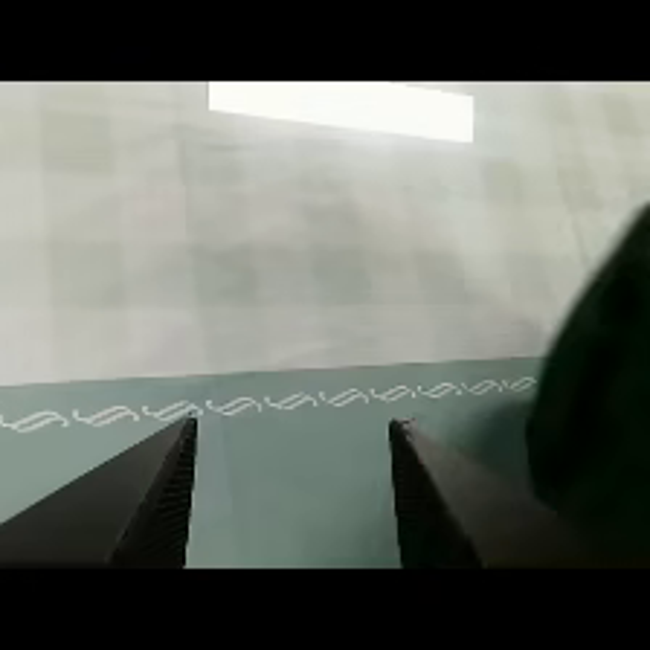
Prompt: Pick the nearer of the surface at <251, 332> and the surface at <471, 204>.
Response: the surface at <251, 332>

Prompt: If you measured from the camera, would the surface at <236, 413> or the surface at <123, 483> be closer?
Response: the surface at <123, 483>

Prompt: Is the surface at <47, 224> more remote from the camera than the surface at <605, 103>?
Response: no

Prompt: For the log: distance between the surface at <47, 224> and the surface at <605, 103>? Roughly is fine. Say it as you would aloud.
Response: forty-eight centimetres

Prompt: Find the real distance, not the image one, between the surface at <251, 332> and the surface at <323, 303>. Roughly is fine. Say it as you would aloud.
Response: five centimetres

